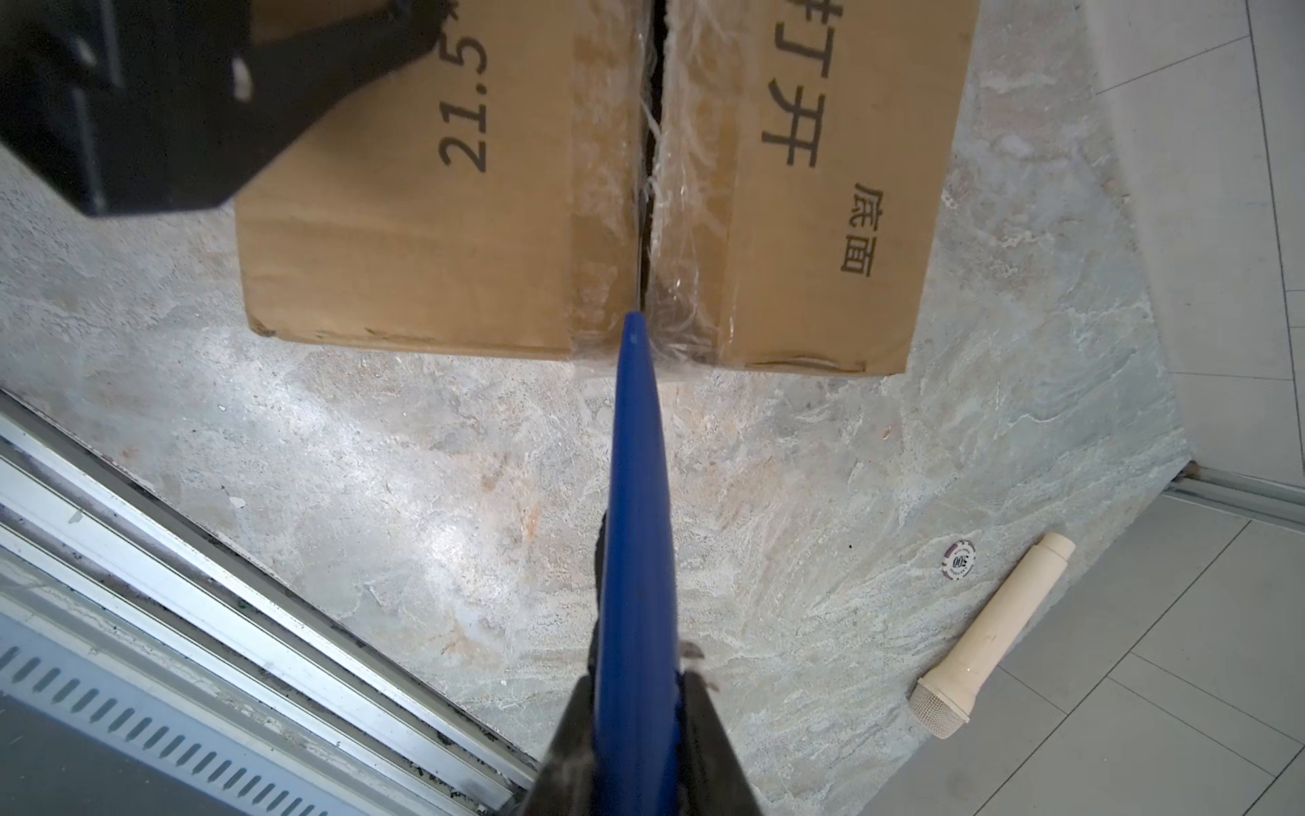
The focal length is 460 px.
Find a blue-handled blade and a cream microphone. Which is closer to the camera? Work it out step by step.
Blue-handled blade: at (636, 495), depth ≈ 8.6 cm
Cream microphone: at (989, 643), depth ≈ 46.5 cm
Compare the depths: 8.6 < 46.5
Closer to the camera: blue-handled blade
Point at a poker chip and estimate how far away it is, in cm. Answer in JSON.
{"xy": [960, 559], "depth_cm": 47.0}
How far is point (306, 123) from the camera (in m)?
0.092
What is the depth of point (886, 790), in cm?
55.5
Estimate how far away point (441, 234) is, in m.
0.124
